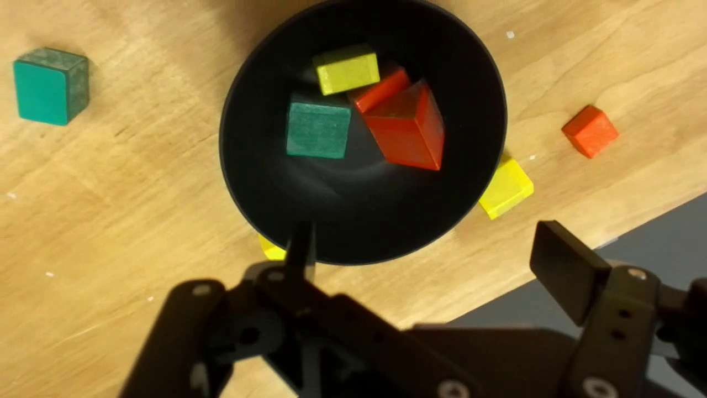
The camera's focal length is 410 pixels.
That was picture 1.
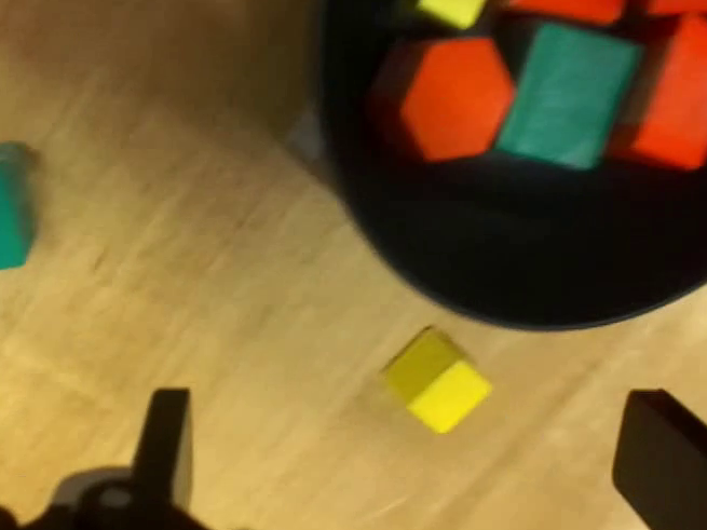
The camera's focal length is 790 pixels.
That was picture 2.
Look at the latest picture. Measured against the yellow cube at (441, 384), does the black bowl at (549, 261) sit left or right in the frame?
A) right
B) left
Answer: A)
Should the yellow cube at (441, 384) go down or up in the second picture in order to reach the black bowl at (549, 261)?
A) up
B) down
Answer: A)
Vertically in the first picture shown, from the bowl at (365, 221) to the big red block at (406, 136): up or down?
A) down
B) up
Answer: B)
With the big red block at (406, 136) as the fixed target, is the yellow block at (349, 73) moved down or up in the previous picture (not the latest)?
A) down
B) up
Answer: A)
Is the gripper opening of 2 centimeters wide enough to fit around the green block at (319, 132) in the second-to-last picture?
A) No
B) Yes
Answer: A)
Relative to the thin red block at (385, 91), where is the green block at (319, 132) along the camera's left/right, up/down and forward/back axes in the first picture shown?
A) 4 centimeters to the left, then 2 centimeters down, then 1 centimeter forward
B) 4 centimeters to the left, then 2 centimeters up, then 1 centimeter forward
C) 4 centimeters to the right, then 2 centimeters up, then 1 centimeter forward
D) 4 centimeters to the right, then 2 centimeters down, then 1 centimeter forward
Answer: A)
